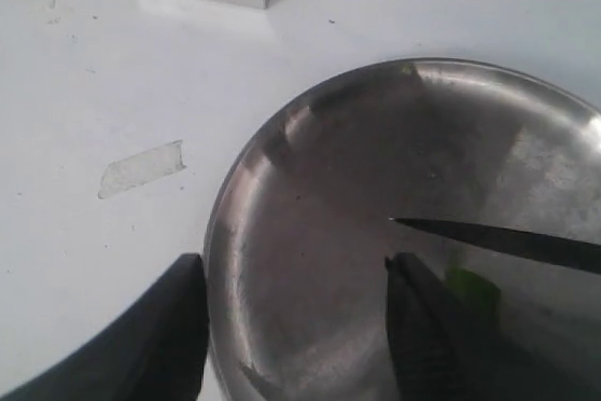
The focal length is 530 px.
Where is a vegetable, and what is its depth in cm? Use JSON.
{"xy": [474, 289], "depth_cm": 25.8}
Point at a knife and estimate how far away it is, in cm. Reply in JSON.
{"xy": [518, 243], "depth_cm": 28.0}
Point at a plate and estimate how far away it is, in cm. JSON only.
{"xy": [324, 187], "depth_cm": 29.5}
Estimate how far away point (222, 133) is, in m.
0.31
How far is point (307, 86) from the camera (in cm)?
33.0
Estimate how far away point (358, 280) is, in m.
0.27
